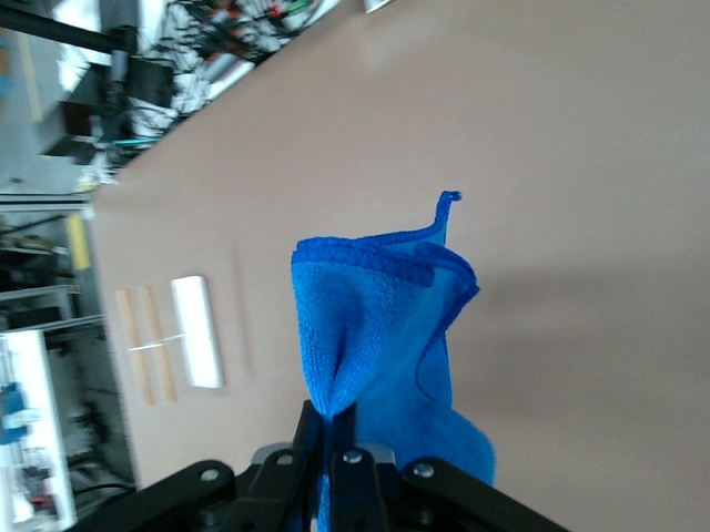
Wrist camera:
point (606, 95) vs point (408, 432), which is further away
Point (606, 95).

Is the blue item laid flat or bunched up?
Bunched up

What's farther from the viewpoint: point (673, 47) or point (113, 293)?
Looks like point (113, 293).

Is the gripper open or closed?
The gripper is closed, pinching the fabric between its fingers.

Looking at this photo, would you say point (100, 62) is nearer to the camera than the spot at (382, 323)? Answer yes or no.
No.

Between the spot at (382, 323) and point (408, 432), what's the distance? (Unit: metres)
About 0.045 m.

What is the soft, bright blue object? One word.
Cloth

